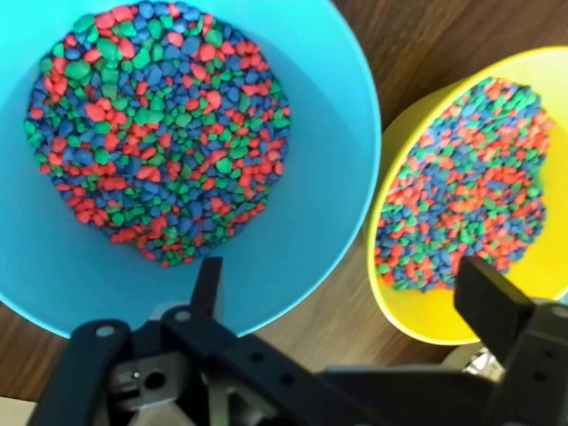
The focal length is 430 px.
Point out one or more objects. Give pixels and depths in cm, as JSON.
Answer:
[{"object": "blue bowl", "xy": [323, 142], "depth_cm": 22.0}]

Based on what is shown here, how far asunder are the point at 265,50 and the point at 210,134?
4.9 cm

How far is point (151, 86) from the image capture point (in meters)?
0.20

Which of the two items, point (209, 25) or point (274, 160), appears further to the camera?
point (274, 160)

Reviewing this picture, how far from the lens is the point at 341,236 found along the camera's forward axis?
21.7 cm

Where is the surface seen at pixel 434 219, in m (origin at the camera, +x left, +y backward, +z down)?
(-0.095, -0.281, 0.004)

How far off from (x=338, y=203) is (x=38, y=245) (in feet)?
0.47

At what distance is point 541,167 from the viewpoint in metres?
0.30

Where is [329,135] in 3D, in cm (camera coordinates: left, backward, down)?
(-2.2, -21.4, -3.8)

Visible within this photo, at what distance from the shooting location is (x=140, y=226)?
233 mm

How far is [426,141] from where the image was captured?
240 millimetres

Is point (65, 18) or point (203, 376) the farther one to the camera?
point (65, 18)

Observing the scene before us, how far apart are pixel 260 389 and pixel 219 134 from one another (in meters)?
0.16

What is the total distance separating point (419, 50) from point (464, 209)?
10.6 cm

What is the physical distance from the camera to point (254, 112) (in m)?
0.22

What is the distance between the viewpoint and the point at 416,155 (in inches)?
9.55

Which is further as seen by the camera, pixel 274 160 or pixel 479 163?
pixel 479 163

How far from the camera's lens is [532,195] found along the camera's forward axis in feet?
0.99
